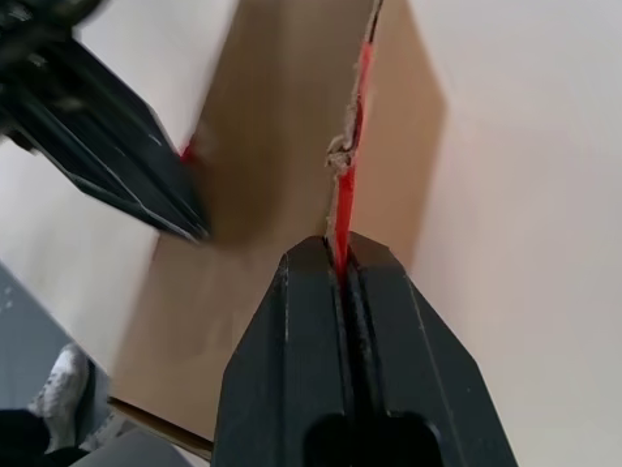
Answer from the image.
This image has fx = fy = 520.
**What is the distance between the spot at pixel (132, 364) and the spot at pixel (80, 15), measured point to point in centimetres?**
About 10.4 cm.

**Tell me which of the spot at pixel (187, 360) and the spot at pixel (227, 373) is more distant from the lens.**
The spot at pixel (187, 360).

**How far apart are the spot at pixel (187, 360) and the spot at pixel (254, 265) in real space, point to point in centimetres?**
About 3.1 cm.

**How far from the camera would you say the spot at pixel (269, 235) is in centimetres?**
About 14.4 cm.

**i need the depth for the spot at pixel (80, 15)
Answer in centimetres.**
About 14.8 cm.

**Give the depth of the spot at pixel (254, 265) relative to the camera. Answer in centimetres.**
About 14.4 cm.

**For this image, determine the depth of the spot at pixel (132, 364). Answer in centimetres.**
About 15.2 cm.

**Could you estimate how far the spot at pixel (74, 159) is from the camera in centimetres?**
About 14.1 cm.

